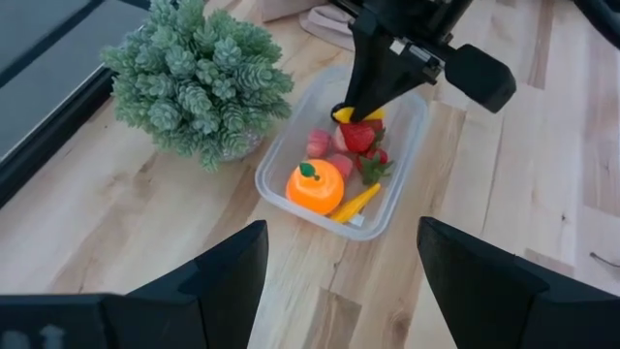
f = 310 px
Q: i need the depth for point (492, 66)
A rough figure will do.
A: About 203 millimeters
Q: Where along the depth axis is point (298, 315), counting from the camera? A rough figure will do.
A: About 275 millimeters
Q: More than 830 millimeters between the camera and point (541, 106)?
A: No
